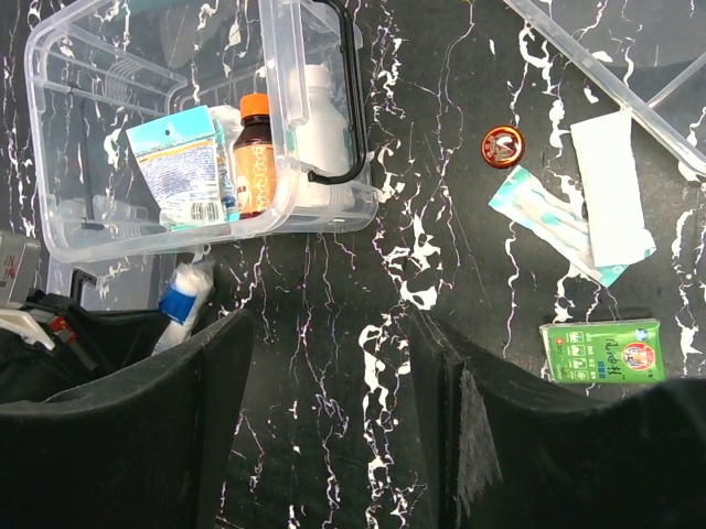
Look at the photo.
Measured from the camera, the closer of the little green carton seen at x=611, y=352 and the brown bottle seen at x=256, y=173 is the little green carton.
